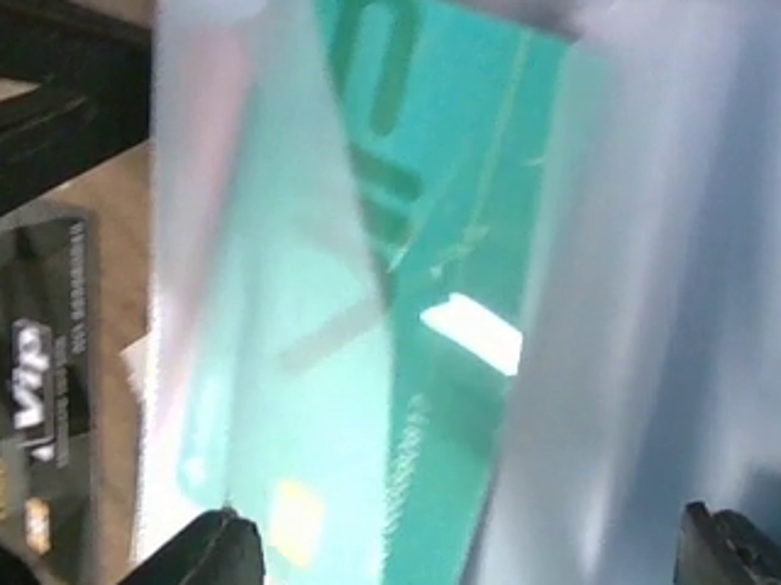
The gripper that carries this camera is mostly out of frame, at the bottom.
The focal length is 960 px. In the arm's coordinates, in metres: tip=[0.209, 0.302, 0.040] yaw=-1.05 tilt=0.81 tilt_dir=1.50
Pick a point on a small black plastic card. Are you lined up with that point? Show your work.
Small black plastic card: at (47, 415)
Spot straight below the gripper: (586, 518)
Offset right in the picture ~ -0.148 m
Offset up in the picture ~ -0.011 m (measured in the arm's xy plane; from this camera angle, the point appears above the landing spot)
Picture right, in the arm's axes = (cos(yaw), sin(yaw)) = (cos(-1.05), sin(-1.05)) = (0.498, -0.867)
Picture up, in the arm's axes = (-sin(yaw), cos(yaw)) = (0.867, 0.498)
Move = offset right * picture right + offset up * picture up = -0.148 * (0.498, -0.867) + (-0.011) * (0.867, 0.498) = (-0.083, 0.123) m
Target = tip + move = (0.209, 0.302) + (-0.083, 0.123) = (0.126, 0.425) m
Distance to move = sqrt((-0.083)**2 + 0.123**2) = 0.148 m
Lined up (within 0.02 m)? 0.148 >= 0.02, so no
